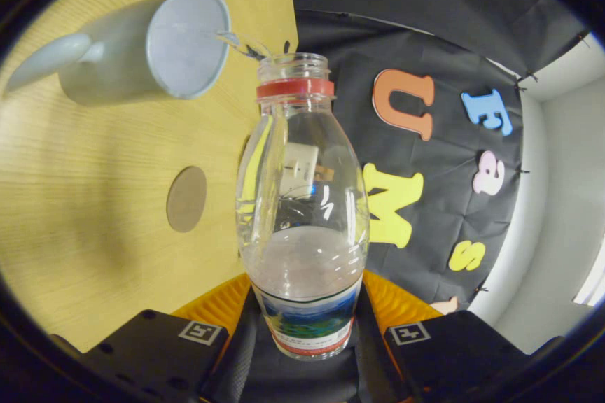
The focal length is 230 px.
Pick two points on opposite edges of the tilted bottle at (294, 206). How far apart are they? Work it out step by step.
Physical span ≈ 5.6 cm
Endpoints: (236, 209), (367, 203)
Span in the image = sqrt((367 - 236)^2 + (209 - 203)^2) = 131 px
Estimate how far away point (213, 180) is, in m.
0.430
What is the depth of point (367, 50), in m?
0.828
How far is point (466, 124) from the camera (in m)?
0.909
